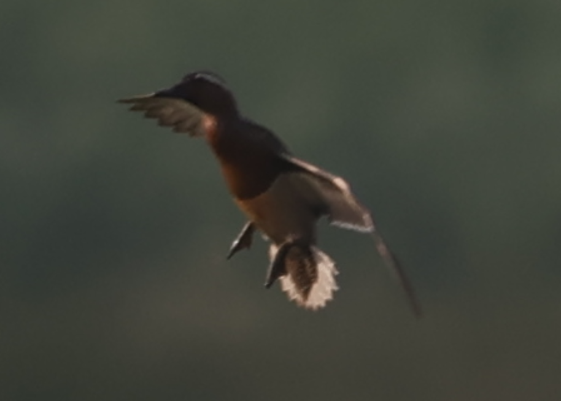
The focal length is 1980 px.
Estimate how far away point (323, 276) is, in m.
2.33
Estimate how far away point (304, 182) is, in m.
2.25
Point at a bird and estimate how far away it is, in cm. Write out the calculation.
Position in the image: (269, 188)
Edges: (174, 85), (419, 316)
Span in pixels = √((419 - 174)² + (316 - 85)²) = 337 px
Physical span ≈ 38.0 cm
Distance from the camera = focal length × physical span / span in pixels = 1980 × 38.0 / 337 = 223.3 cm
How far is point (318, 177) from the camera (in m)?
2.19
